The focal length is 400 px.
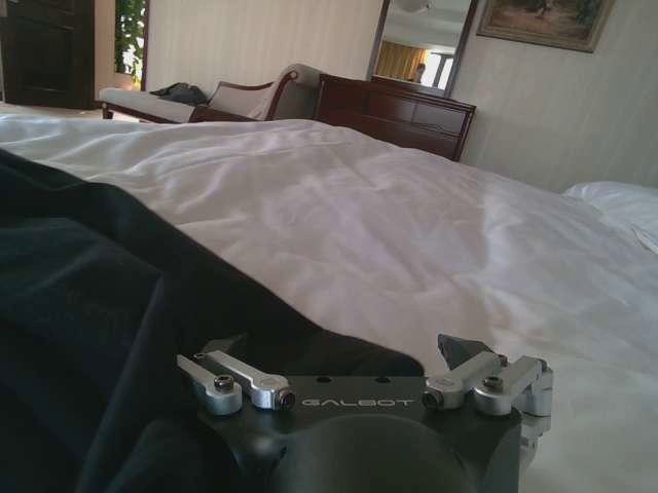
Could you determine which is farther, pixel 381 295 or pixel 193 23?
pixel 193 23

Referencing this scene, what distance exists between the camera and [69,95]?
432.2cm

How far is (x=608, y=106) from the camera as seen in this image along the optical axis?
283.5cm

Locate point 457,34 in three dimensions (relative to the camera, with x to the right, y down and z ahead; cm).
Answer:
(100.1, -163.2, 301.2)

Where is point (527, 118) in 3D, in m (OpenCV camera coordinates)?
(1.544, -1.000, 3.030)

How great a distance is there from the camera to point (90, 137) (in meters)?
0.581

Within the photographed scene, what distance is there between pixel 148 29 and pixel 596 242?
180.11 inches

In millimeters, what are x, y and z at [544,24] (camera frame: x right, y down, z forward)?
(1565, -1612, 2834)

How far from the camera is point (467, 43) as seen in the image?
3.020 metres

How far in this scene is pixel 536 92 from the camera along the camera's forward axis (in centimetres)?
296.9

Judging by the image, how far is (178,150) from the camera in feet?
2.043

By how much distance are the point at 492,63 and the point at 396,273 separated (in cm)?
322.8

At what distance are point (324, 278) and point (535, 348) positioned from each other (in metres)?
0.171

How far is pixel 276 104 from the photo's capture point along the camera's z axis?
294.5cm

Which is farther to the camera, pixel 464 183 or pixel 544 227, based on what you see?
pixel 464 183

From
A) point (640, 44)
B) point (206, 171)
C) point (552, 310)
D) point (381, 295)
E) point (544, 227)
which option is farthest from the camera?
point (640, 44)

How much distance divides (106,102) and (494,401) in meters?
4.102

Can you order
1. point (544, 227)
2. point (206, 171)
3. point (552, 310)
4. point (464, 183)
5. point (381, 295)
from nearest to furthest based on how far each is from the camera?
point (381, 295)
point (552, 310)
point (206, 171)
point (544, 227)
point (464, 183)

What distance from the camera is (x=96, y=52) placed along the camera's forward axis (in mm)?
4489

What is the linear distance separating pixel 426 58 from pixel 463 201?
2.846 meters

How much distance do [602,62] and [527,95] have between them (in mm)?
492

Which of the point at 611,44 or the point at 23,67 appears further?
the point at 23,67

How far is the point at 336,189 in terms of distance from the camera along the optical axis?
1.936ft
